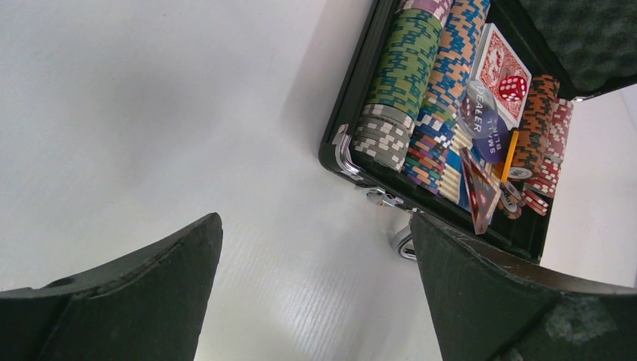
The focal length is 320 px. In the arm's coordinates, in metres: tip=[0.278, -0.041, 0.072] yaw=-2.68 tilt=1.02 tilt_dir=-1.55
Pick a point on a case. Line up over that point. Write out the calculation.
Case: pixel (572, 37)
Spot straight below the gripper: (259, 209)
Error right in the picture: about 0.304 m
Error up in the picture: about 0.159 m
Picture right, in the arm's axes = (cos(yaw), sin(yaw)) = (cos(-2.68), sin(-2.68)) = (-0.895, -0.445)
Picture up, in the arm's axes = (-sin(yaw), cos(yaw)) = (0.445, -0.895)
Move = error right * picture right + error up * picture up = 0.304 * (-0.895, -0.445) + 0.159 * (0.445, -0.895) = (-0.201, -0.278) m
New position = tip + move = (0.278, -0.041) + (-0.201, -0.278) = (0.077, -0.319) m
Distance to move = sqrt((-0.201)^2 + (-0.278)^2) = 0.343 m
Lined up already (within 0.02 m)? 0.343 >= 0.02, so no
